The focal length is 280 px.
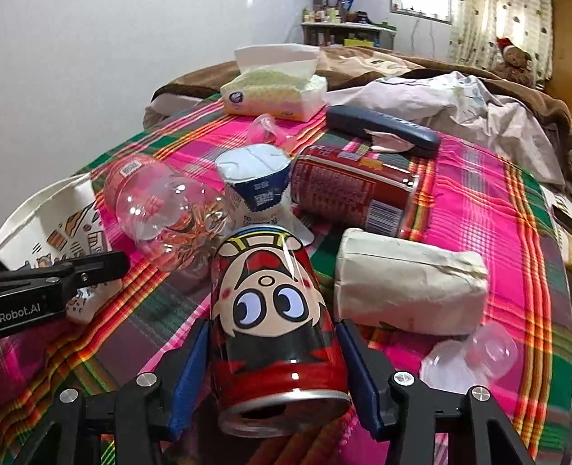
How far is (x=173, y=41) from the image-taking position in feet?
3.755

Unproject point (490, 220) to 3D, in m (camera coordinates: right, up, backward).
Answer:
(0.189, 0.016, -0.205)

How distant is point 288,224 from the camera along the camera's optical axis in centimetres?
17.7

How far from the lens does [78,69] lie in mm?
805

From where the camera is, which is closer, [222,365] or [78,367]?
[222,365]

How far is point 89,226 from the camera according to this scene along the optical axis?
0.451 feet

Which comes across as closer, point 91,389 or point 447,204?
point 91,389

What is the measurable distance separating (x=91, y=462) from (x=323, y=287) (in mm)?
146

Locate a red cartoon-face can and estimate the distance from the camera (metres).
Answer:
(273, 309), 0.094 metres

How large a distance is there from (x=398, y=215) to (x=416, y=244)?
0.030m

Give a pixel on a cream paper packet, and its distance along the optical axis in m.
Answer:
[408,287], 0.126 m

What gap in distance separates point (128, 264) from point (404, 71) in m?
1.270

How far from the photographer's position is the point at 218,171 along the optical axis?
0.160 m

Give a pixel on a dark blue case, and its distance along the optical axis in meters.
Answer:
(381, 132), 0.295 meters

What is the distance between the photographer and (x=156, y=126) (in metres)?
0.397

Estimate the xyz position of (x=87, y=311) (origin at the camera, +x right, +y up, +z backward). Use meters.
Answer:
(-0.125, -0.047, -0.137)

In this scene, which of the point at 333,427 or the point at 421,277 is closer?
the point at 333,427

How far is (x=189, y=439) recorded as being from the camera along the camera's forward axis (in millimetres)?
97

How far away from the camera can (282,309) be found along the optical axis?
3.70 inches

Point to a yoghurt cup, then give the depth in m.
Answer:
[260, 183], 0.149 m

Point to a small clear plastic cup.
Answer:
[489,354]

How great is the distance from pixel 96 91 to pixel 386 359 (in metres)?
1.422
